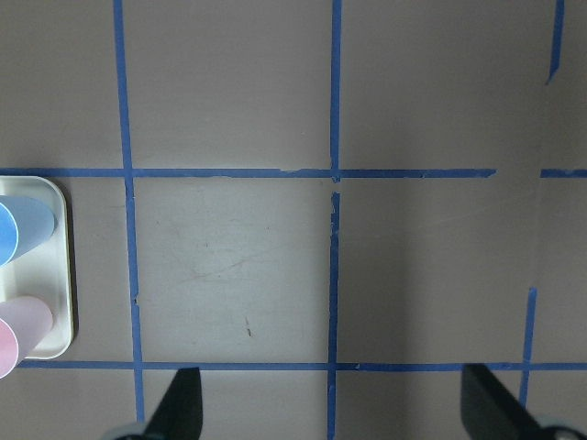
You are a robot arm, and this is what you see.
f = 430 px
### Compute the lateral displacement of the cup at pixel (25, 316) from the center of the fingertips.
left: 31.2 cm

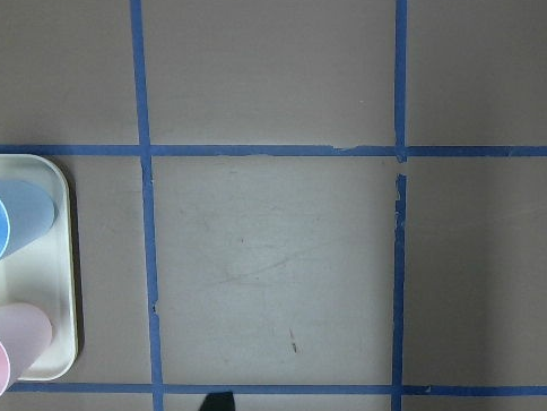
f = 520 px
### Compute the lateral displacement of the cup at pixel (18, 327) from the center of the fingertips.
left: 31.1 cm

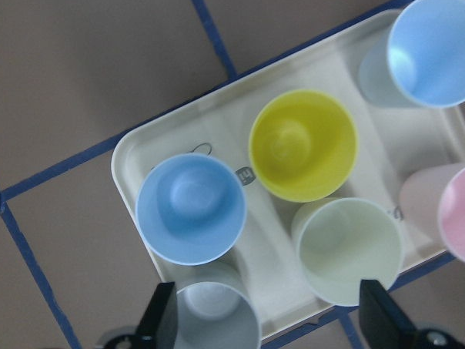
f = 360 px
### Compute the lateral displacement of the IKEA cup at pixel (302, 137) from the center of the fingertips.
right: 4.1 cm

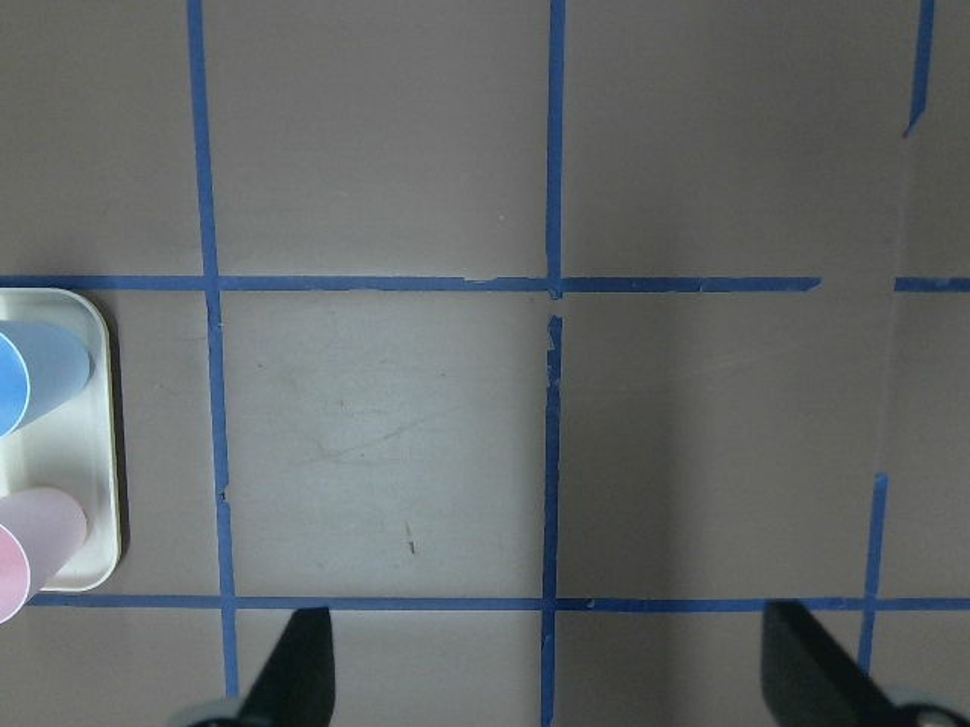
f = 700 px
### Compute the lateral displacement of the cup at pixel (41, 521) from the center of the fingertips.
left: 31.1 cm

